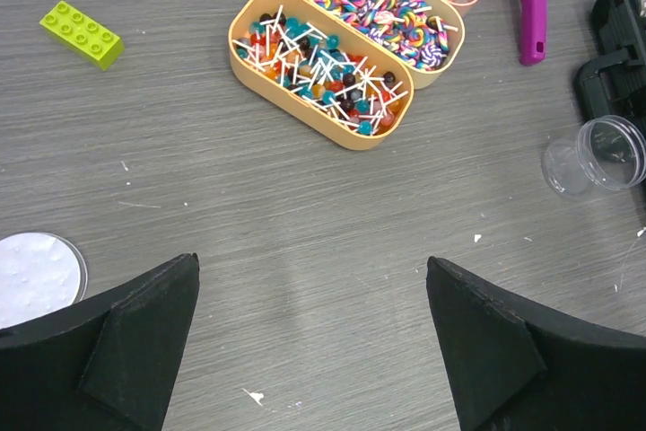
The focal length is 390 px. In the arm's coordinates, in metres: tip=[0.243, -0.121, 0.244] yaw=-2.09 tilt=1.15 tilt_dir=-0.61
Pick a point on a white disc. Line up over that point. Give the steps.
White disc: pixel (29, 271)
Going straight down, the gripper lands at: (263, 300)
Gap right in the picture ≈ -0.198 m
Gap up in the picture ≈ 0.019 m
Picture right, in the arm's axes = (cos(yaw), sin(yaw)) = (cos(-2.09), sin(-2.09)) = (-0.496, -0.868)
Picture up, in the arm's axes = (-sin(yaw), cos(yaw)) = (0.868, -0.496)
Move = gap right × picture right + gap up × picture up = -0.198 × (-0.496, -0.868) + 0.019 × (0.868, -0.496) = (0.115, 0.162) m
Target = tip + move = (0.243, -0.121) + (0.115, 0.162) = (0.358, 0.041) m
Length of the move = √(0.115² + 0.162²) = 0.199 m
Already lined up (within 0.02 m)? 0.199 ≥ 0.02, so no
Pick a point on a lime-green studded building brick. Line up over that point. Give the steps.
Lime-green studded building brick: pixel (71, 27)
Going straight down, the gripper lands at: (263, 300)
Gap right in the picture ≈ -0.193 m
Gap up in the picture ≈ 0.247 m
Picture right, in the arm's axes = (cos(yaw), sin(yaw)) = (cos(-2.09), sin(-2.09)) = (-0.496, -0.868)
Picture up, in the arm's axes = (-sin(yaw), cos(yaw)) = (0.868, -0.496)
Move = gap right × picture right + gap up × picture up = -0.193 × (-0.496, -0.868) + 0.247 × (0.868, -0.496) = (0.310, 0.045) m
Target = tip + move = (0.243, -0.121) + (0.310, 0.045) = (0.553, -0.076) m
Length of the move = √(0.310² + 0.045²) = 0.313 m
Already lined up (within 0.02 m)? 0.313 ≥ 0.02, so no
